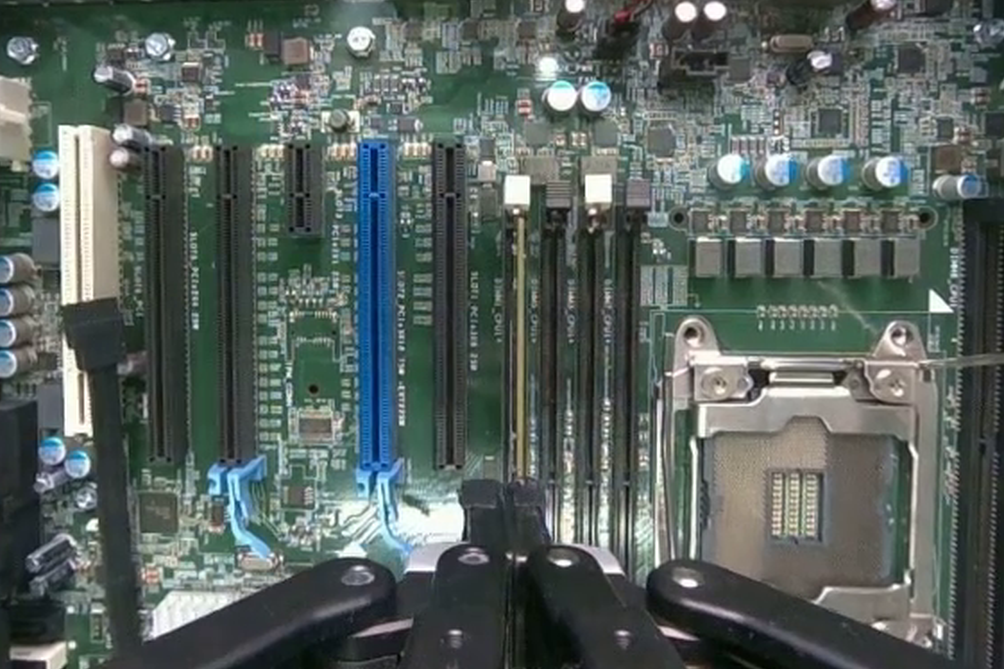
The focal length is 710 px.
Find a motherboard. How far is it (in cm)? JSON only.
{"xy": [430, 244], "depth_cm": 20.0}
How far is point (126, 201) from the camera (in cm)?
20.5
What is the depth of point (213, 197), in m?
0.204
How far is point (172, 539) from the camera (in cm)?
20.8
